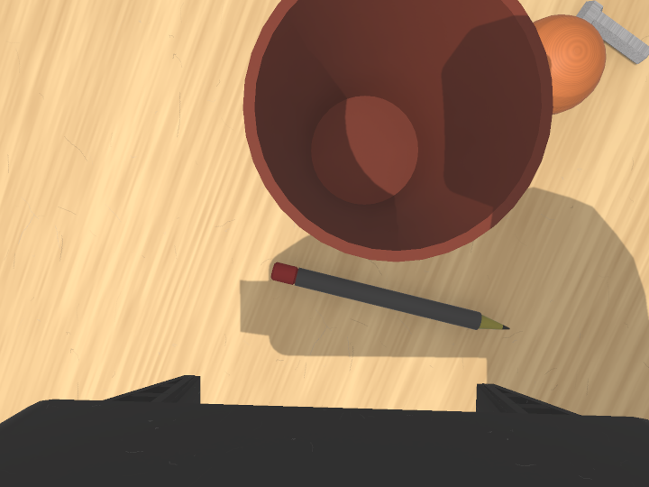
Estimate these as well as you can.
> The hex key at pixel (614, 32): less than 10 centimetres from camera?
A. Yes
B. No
B
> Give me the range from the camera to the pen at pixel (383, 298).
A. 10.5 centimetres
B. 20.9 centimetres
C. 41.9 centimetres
B
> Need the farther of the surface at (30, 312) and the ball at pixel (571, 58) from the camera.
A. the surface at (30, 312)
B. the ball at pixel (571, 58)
A
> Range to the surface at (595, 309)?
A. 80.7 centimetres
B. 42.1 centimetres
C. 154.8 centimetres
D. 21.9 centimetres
D
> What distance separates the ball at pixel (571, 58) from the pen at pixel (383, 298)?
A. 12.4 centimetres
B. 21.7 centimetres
A
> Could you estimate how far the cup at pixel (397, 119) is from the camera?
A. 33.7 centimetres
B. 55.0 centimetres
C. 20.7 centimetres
C
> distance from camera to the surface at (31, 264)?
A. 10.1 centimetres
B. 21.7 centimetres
B
